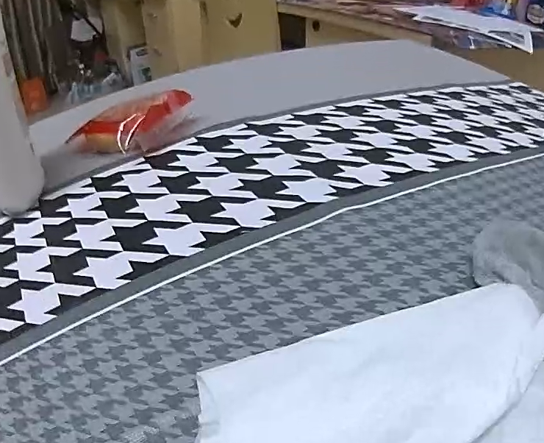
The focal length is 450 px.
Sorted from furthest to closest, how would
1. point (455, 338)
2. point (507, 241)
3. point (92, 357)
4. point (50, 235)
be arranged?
point (50, 235), point (507, 241), point (92, 357), point (455, 338)

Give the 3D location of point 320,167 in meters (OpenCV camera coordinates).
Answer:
(0.027, -0.031, 0.256)

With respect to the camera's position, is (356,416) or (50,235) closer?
(356,416)

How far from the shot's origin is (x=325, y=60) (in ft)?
1.470

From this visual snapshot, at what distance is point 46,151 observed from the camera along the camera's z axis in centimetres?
32.0

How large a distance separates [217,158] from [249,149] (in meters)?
0.021

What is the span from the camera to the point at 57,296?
186mm

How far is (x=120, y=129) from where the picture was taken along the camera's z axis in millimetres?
284

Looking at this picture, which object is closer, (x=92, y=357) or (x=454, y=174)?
(x=92, y=357)

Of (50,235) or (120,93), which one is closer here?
(50,235)

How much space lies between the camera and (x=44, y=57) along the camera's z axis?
297.6cm

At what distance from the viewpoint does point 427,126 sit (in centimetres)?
30.8

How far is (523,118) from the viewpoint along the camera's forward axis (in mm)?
336

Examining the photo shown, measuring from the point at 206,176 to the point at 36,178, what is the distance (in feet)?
0.352

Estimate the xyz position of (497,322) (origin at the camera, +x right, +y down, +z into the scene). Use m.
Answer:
(0.075, 0.031, 0.135)

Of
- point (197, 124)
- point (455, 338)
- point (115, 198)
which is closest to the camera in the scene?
point (455, 338)

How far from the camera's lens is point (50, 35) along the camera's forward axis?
8.927 feet

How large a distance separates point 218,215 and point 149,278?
0.050m

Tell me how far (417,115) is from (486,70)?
0.687 ft

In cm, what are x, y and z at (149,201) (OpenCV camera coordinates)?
(-6.5, -1.3, 23.9)

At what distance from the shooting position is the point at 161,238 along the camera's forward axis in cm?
21.2

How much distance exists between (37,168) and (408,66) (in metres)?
0.356

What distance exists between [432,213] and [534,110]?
0.236 meters
